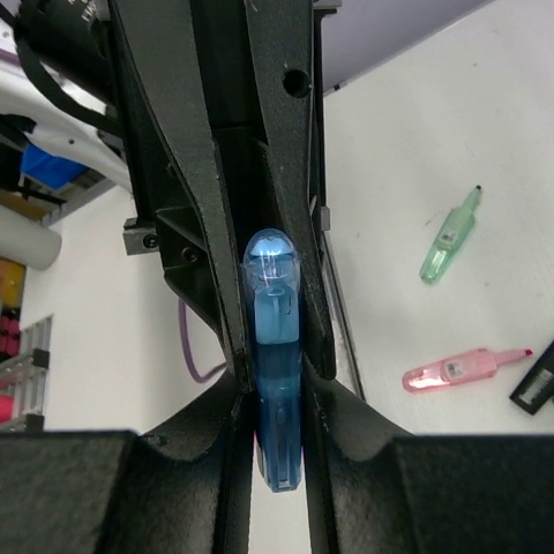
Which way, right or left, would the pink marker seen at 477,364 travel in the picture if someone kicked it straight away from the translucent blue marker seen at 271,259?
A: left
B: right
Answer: B
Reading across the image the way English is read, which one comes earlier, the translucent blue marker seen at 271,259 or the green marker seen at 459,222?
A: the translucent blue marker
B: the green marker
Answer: A
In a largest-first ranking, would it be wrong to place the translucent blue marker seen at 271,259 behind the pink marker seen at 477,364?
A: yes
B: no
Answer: B
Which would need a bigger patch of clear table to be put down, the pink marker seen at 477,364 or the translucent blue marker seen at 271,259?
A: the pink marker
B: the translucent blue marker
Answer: A
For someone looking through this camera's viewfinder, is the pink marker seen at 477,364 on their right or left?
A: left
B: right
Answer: B
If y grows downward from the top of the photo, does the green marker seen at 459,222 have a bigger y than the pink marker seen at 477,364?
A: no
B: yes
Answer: A
